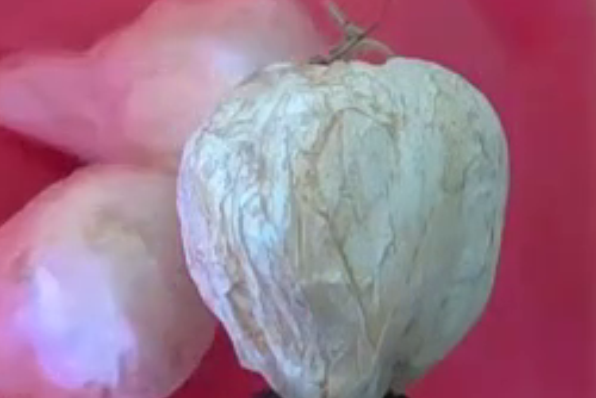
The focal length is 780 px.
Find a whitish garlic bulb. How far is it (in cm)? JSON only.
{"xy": [344, 153], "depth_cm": 9.1}
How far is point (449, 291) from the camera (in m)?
0.098
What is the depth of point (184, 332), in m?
0.123
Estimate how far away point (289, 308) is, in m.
0.092
